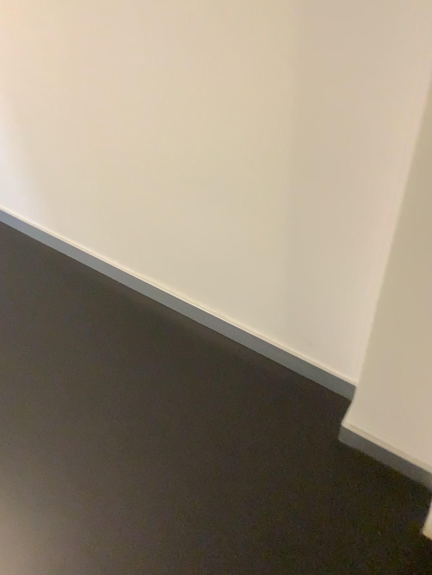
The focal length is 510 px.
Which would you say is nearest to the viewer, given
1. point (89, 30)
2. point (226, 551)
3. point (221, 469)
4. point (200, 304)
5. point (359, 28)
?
point (359, 28)

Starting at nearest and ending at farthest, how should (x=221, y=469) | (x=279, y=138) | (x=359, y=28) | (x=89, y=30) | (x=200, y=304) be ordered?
(x=359, y=28), (x=279, y=138), (x=89, y=30), (x=221, y=469), (x=200, y=304)

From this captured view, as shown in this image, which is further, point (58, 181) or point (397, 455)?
point (58, 181)

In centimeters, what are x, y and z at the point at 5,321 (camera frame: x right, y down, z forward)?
(-73, 12, 176)

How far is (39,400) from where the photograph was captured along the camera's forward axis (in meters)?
1.54

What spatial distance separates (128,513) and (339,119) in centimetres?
105

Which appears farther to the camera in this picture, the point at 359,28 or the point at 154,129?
the point at 154,129

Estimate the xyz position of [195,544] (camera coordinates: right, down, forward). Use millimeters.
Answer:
(-49, 617, 1230)

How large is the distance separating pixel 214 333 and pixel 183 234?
1.22ft

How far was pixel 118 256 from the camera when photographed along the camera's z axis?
1.73 m

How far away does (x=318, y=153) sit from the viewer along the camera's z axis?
0.98m

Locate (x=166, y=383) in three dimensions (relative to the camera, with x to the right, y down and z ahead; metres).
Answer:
(-0.15, 0.29, 1.54)

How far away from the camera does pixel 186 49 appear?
101 centimetres

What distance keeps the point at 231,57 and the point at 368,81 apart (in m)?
0.27

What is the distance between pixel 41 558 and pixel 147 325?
0.73 meters

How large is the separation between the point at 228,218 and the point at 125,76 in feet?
1.34

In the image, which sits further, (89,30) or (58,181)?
(58,181)

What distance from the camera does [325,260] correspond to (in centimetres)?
117

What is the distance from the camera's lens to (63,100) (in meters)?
1.37

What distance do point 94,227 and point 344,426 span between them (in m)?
1.00

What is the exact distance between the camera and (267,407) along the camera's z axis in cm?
146

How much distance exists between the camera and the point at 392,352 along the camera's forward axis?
1.04m

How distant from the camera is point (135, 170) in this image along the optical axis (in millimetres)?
1374
